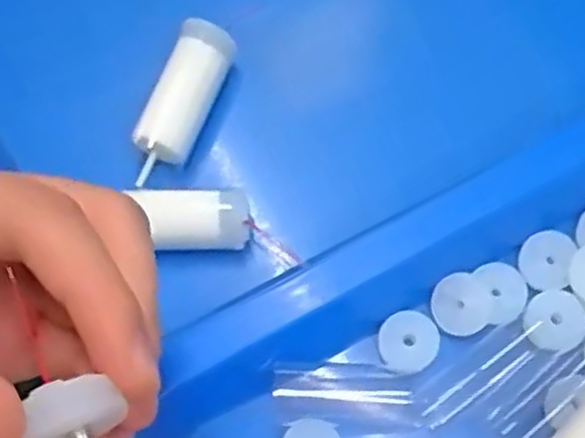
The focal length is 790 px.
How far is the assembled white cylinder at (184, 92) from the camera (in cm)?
27.6
